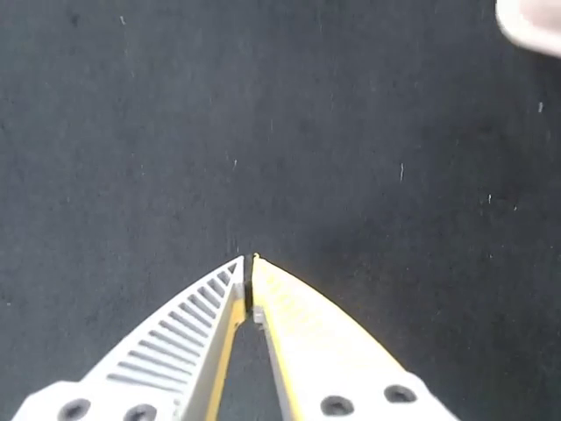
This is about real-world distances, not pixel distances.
* **Euclidean distance the point at x=179, y=126 to the point at x=475, y=196:** 13.4 cm
* **sensor-to-point at x=465, y=131 distance:** 17.9 cm
* **true distance the point at x=465, y=131 to the point at x=60, y=95:** 17.8 cm
* **real distance the point at x=451, y=270 to the point at x=209, y=310:** 12.0 cm
